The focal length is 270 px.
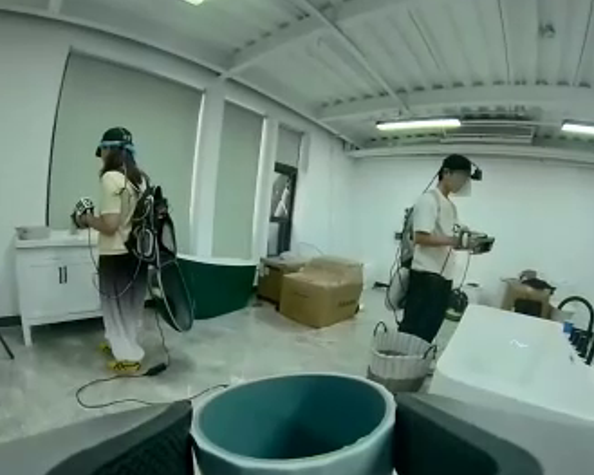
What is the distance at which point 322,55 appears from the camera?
276.3cm

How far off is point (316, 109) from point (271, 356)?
142.75 inches

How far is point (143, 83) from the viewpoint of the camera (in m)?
2.47

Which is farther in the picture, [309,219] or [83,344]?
[309,219]

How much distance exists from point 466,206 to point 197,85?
4.13m

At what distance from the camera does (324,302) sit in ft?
8.66

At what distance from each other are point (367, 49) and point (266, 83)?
1.34 meters

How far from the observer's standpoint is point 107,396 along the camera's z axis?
1171 mm

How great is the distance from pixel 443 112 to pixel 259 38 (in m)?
2.70

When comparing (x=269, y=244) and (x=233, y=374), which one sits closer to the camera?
(x=233, y=374)

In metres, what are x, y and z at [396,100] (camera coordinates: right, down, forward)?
(1.214, -1.709, 3.141)

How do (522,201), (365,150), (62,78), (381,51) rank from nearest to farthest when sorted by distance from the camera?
(62,78) → (381,51) → (522,201) → (365,150)

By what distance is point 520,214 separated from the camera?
3.44m

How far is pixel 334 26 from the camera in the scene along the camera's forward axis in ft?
6.52

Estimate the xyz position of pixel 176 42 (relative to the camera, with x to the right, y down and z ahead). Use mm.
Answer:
(-1185, -1999, 2349)

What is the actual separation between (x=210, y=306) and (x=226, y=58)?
2733mm

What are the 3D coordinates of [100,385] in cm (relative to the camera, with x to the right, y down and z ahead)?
(-116.7, 84.8, 124.1)

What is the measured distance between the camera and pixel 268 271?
10.779 feet

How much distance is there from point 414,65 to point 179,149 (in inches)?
108.07

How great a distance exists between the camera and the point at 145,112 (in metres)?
2.53

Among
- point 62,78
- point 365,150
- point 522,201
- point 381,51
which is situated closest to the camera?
point 62,78

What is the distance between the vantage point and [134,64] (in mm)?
2287
